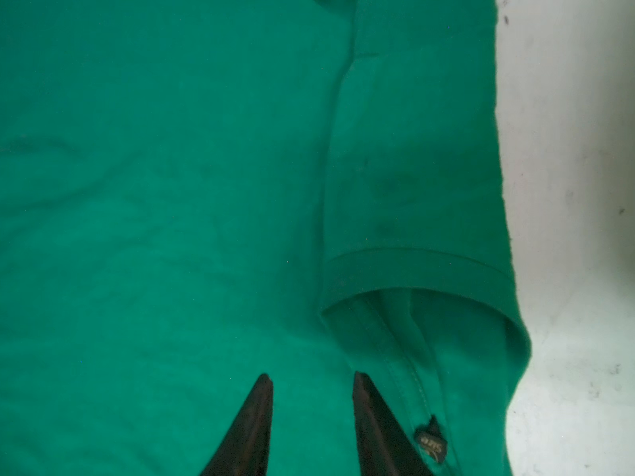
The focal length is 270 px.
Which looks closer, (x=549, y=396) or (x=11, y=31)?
(x=549, y=396)

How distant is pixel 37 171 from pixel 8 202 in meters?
0.024

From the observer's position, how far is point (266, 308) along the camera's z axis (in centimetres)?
14.4

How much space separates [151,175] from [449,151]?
164 mm

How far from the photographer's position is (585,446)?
0.446 feet

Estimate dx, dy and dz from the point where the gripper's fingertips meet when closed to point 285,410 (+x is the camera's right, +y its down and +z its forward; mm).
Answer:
(-13, 35, 47)

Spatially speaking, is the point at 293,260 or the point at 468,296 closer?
the point at 468,296

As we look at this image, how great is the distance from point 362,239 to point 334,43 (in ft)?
0.343

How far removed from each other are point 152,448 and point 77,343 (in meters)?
0.070

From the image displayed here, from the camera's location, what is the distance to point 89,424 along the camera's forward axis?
0.144m

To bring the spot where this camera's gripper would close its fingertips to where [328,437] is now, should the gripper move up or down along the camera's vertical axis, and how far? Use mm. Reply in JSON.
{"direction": "down", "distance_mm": 47}

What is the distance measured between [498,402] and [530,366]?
2.7 centimetres

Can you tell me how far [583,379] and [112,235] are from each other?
0.260 m

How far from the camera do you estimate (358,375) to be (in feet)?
0.298

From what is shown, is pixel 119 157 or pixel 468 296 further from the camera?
pixel 119 157

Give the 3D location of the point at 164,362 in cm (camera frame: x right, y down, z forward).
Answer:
(-8.4, 6.4, 14.4)

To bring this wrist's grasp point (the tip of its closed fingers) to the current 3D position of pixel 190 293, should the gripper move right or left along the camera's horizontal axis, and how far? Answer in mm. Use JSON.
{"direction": "left", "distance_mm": 66}

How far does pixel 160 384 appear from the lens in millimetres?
144

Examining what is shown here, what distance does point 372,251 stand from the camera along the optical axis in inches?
5.24

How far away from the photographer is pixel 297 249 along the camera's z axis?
0.145 meters

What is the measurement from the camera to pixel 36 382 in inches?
5.78

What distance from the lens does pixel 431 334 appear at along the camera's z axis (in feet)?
0.447

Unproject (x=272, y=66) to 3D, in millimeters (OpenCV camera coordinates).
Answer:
(-26, -92, 151)

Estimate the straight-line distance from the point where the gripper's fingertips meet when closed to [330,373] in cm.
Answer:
5.1

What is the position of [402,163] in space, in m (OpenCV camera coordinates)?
(0.044, -0.037, 0.142)
